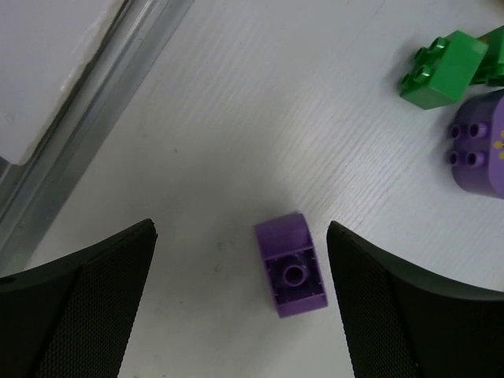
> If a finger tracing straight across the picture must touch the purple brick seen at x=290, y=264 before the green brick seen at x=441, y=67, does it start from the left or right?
Left
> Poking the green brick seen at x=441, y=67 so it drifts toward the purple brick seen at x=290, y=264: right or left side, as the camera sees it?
Right
